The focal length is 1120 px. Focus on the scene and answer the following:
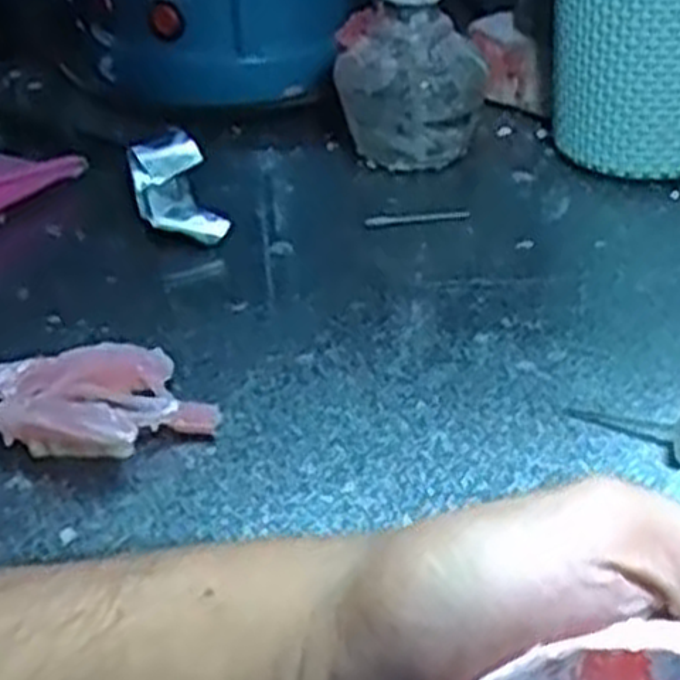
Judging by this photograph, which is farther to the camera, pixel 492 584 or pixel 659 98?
pixel 659 98

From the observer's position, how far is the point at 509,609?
19.4 centimetres

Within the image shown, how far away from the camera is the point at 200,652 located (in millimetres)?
213

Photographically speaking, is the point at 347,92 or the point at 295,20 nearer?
the point at 347,92

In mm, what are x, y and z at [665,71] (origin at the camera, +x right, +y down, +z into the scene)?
(145, -120, 494)

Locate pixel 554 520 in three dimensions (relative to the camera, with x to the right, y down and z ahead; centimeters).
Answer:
(3.9, 3.3, 20.2)

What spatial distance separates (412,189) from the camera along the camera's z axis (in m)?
0.536

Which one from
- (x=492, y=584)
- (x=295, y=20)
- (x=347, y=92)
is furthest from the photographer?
(x=295, y=20)

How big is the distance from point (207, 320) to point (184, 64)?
0.706 feet

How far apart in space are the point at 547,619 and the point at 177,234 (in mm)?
323

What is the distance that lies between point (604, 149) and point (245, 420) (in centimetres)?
24.3

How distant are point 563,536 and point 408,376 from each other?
20.0cm

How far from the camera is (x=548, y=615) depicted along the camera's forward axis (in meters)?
0.194

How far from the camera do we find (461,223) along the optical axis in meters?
0.503

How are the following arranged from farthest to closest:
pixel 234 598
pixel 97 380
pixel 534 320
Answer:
pixel 534 320 > pixel 97 380 > pixel 234 598

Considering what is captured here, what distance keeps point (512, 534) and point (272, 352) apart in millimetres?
224

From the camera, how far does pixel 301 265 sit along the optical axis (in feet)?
1.539

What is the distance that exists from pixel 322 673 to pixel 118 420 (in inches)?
6.07

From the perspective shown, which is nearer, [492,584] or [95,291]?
[492,584]

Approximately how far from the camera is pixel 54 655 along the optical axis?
0.209 metres

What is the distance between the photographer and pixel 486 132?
0.587 m

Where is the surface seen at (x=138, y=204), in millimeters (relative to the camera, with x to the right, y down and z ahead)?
(-90, -61, 510)

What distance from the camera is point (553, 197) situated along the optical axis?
1.706ft
